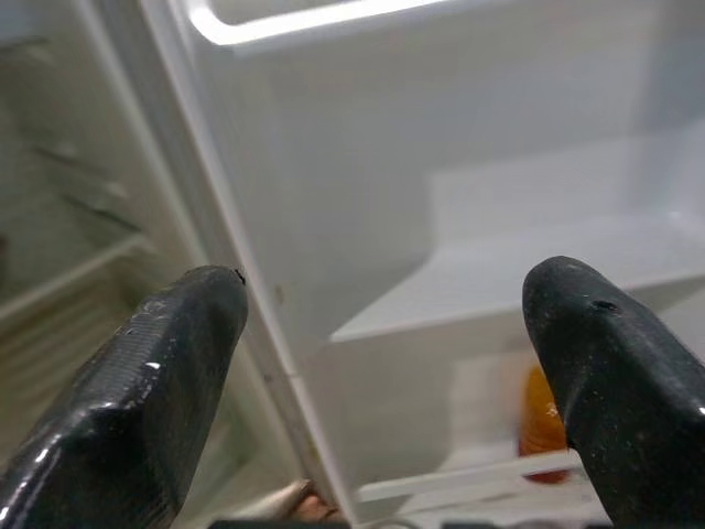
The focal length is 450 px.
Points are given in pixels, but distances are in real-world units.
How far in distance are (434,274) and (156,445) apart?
1.077ft

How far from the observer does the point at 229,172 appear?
0.26 metres

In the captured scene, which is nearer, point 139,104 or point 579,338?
point 579,338

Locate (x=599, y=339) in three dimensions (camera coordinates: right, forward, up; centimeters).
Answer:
(3.8, 7.0, -1.2)

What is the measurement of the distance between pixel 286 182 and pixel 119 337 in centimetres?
26.9

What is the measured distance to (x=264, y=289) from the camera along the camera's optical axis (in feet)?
1.01

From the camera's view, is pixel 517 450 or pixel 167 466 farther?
pixel 517 450

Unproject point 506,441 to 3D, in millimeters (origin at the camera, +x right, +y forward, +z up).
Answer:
(183, 552, -219)

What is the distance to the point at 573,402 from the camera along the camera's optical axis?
0.08 meters

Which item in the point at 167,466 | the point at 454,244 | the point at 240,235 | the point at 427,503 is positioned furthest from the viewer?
the point at 427,503

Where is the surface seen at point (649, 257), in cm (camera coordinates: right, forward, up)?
(23.2, 35.4, 0.6)

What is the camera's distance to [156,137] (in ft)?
1.02

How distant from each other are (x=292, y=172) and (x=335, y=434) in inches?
10.15

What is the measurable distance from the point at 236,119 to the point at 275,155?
0.05m

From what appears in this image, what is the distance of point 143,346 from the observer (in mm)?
64

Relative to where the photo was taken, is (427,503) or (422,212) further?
(427,503)

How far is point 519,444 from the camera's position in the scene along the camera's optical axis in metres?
0.54

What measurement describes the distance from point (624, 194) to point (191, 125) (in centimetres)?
33.1

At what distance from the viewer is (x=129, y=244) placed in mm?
453

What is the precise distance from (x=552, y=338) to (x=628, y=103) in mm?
304

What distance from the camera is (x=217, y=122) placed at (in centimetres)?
24.6

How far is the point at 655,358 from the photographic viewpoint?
0.06 m

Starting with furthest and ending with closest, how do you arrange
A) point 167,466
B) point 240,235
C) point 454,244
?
point 454,244
point 240,235
point 167,466
